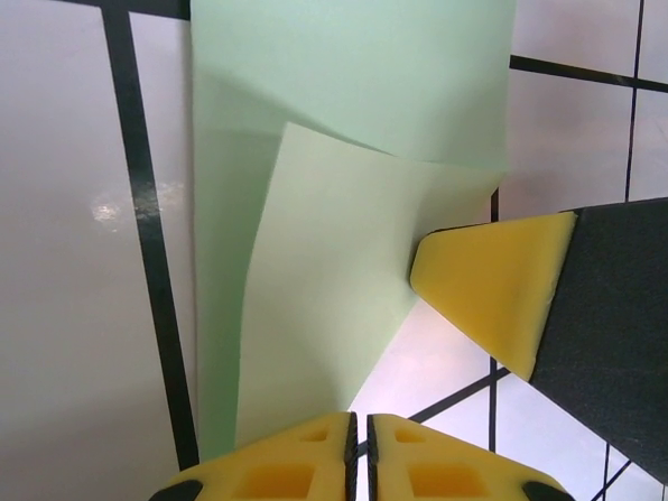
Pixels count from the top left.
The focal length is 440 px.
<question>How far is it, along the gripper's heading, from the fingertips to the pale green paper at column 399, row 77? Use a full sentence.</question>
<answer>Along the gripper's pointing direction, the pale green paper at column 399, row 77 lies ahead of the fingertips by 4.7 centimeters.</answer>
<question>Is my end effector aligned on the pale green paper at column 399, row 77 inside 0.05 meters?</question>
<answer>no</answer>
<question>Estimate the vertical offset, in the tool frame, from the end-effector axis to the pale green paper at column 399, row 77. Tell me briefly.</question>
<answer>Shift 6.7 centimeters up.</answer>
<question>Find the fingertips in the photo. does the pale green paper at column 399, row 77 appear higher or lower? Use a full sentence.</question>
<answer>In the photo, the pale green paper at column 399, row 77 appears higher than the fingertips.</answer>
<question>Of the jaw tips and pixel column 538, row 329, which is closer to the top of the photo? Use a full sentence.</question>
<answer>Pixel column 538, row 329 is nearer the top of the photo than the jaw tips.</answer>
